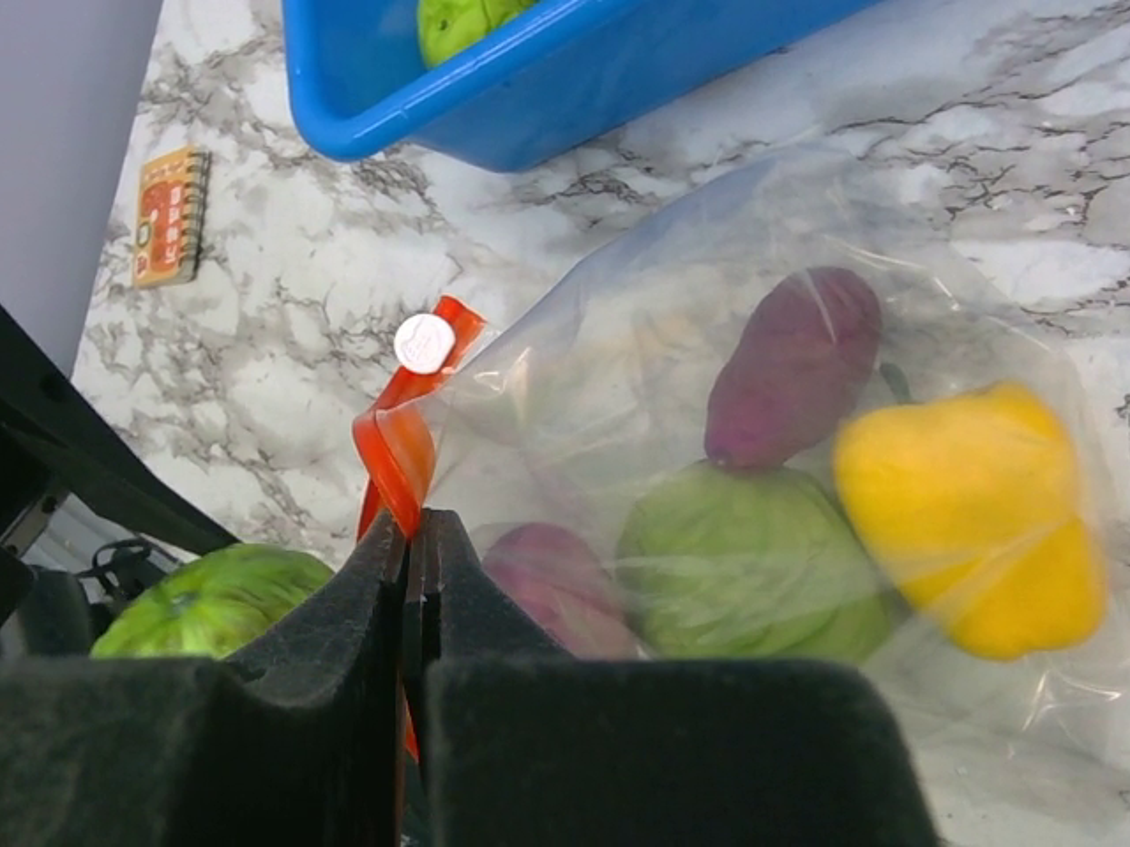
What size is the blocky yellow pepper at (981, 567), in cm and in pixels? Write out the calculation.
Physical span: about 8.7 cm
Endpoints: (938, 401), (1005, 659)
Span in pixels = sqrt((1005 - 938)^2 + (659 - 401)^2) = 267 px
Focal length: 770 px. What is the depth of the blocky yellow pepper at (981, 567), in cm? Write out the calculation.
Distance from the camera = focal length * physical span / span in pixels = 770 * 8.7 / 267 = 25.1 cm
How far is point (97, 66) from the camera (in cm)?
67.0
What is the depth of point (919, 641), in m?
0.27
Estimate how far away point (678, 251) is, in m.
0.35
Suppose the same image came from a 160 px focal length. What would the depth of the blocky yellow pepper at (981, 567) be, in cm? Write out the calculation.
Distance from the camera = focal length * physical span / span in pixels = 160 * 8.7 / 267 = 5.2 cm
